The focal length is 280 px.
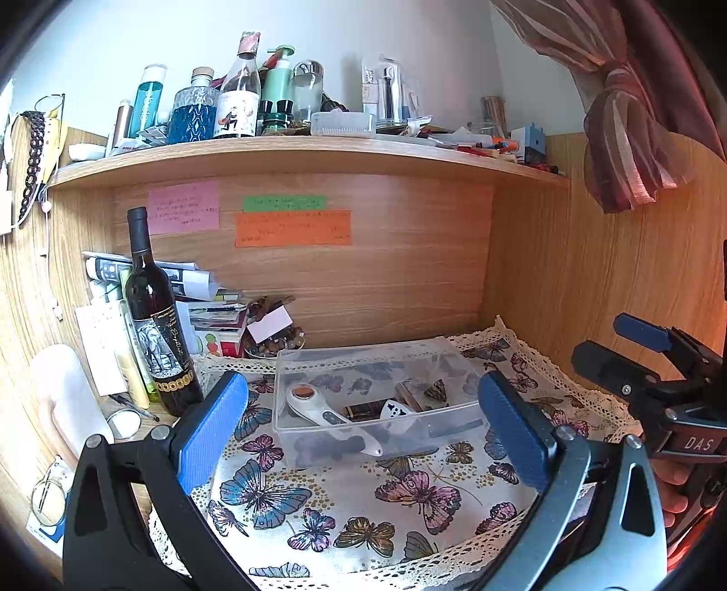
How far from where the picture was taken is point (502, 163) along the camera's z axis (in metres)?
0.30

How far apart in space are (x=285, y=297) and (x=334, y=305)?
0.10 metres

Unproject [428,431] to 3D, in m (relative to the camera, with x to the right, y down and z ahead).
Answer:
(0.071, 0.152, 0.276)

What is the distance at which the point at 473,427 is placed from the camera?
0.29 metres

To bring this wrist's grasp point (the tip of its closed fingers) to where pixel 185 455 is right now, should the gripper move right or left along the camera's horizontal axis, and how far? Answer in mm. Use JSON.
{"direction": "left", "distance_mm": 51}

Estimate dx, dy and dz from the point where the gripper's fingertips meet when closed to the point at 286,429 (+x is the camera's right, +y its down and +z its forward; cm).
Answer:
(-7.3, 9.5, 10.5)

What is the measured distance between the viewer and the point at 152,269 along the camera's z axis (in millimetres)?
271

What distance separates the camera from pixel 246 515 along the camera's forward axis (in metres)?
0.19

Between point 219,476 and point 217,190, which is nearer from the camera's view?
point 219,476

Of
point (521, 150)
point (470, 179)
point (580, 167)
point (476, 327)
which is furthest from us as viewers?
point (476, 327)

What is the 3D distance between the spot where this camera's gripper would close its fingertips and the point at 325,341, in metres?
0.43

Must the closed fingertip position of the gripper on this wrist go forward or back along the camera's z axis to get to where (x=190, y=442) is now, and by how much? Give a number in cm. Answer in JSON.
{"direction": "back", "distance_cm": 6.8}

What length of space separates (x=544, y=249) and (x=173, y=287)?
0.60 m

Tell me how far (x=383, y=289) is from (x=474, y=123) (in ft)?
1.18

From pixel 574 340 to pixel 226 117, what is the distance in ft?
1.88

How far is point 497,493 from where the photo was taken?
21.8cm

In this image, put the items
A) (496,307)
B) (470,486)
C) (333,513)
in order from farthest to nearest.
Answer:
1. (496,307)
2. (470,486)
3. (333,513)

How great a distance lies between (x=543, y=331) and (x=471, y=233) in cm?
25.3

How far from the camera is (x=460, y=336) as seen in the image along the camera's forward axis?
54.0 centimetres

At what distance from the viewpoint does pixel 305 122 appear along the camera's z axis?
27.7cm

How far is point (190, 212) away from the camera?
40.4cm

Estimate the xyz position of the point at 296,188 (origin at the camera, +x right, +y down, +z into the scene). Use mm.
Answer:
(-115, -178, 445)

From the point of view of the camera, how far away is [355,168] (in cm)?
39.2

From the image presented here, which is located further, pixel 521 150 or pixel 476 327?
pixel 476 327

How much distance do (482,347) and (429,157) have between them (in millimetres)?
395

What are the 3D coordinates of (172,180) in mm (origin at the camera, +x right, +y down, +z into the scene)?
(-331, -196, 371)

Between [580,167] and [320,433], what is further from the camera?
[580,167]
